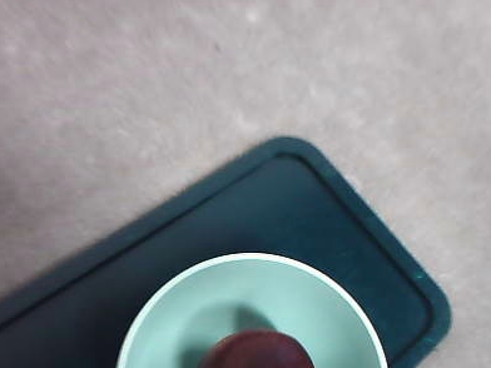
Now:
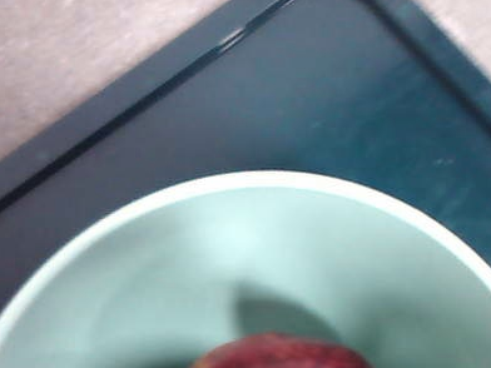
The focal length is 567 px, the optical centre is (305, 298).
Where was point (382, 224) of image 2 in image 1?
[309, 281]
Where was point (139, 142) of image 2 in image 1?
[180, 233]
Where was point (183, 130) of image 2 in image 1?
[204, 228]
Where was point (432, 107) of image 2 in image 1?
[342, 224]
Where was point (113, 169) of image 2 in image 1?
[165, 247]
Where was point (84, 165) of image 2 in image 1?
[150, 244]
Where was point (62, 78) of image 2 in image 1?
[139, 195]
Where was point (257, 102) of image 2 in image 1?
[245, 215]
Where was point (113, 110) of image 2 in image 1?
[167, 215]
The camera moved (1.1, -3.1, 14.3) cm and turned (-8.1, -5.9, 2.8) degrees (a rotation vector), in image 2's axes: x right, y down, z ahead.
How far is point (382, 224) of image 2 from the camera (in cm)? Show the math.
In image 1: (309, 281)
Lens distortion: small
Without the rotation = (309, 281) rotated by (8.1, 5.9, -2.8) degrees = (365, 198)
Shift in y = 198 - 224 = -26 px
Pixels from centre = 198 - 298 = -100 px
Depth = (focal length · move down - pixels from centre · move ahead) / shift = (567 · (-3.1) - (-100) · 14.3) / (-26) = (-1757.7 - (-1430)) / (-26) = -327.7 / (-26) = 12.6 cm
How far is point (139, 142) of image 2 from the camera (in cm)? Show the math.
In image 1: (180, 233)
Lens distortion: small
Without the rotation = (180, 233) rotated by (8.1, 5.9, -2.8) degrees = (233, 157)
Shift in x = 233 - 139 = 94 px
Pixels from centre = 233 - 305 = -72 px
Depth = (focal length · move right - pixels from centre · move ahead) / shift = (567 · 1.1 - (-72) · 14.3) / 94 = (623.7 - (-1029.6)) / 94 = 1653.3 / 94 = 17.6 cm
